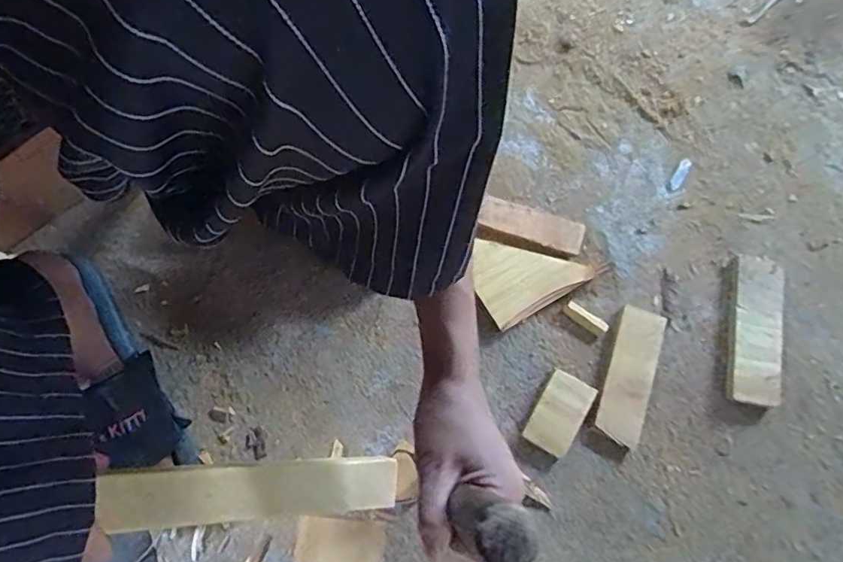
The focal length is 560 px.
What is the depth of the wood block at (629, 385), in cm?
51.7
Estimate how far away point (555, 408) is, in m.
0.499
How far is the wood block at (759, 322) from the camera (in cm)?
52.6
